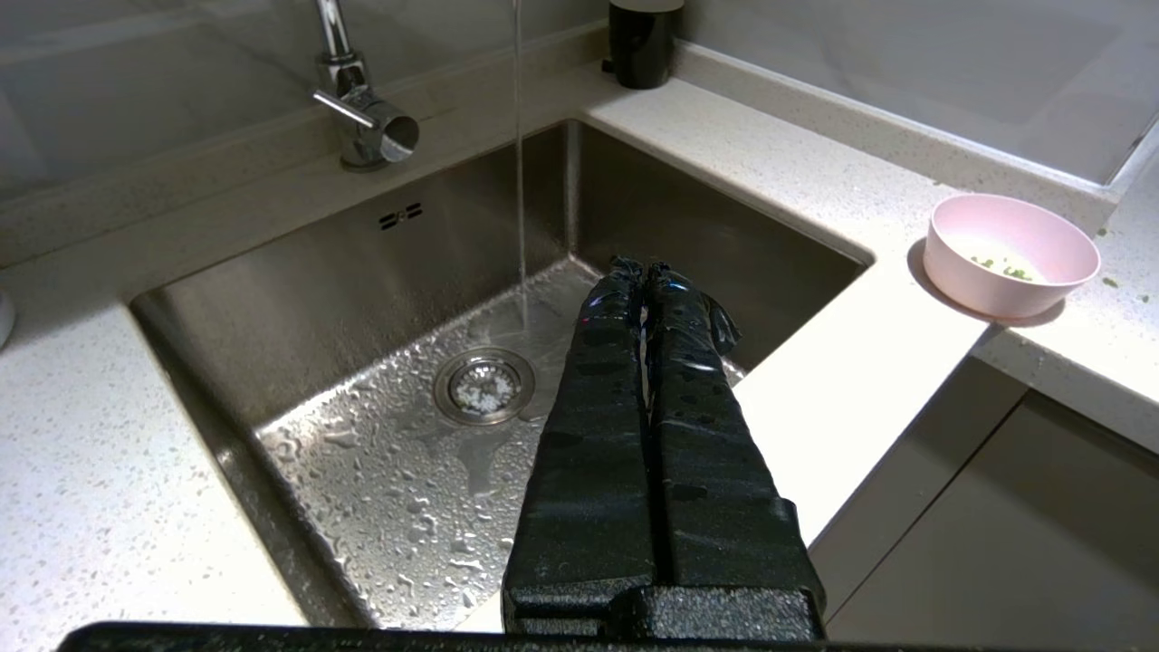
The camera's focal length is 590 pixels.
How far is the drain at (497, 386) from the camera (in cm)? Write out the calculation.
Real size ~ 11.3 cm
Edges: (435, 386), (533, 386)
Size in pixels = 533 - 435 = 98 px
Depth = focal length * real size / size in pixels = 590 * 11.3 / 98 = 68.0 cm
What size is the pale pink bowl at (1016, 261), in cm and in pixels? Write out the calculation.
Real size ~ 12.5 cm
Edges: (928, 234), (1083, 282)
Size in pixels = sqrt((1083 - 928)**2 + (282 - 234)**2) = 162 px
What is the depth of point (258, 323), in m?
0.569
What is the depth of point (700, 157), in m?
0.629
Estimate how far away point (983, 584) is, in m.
0.608
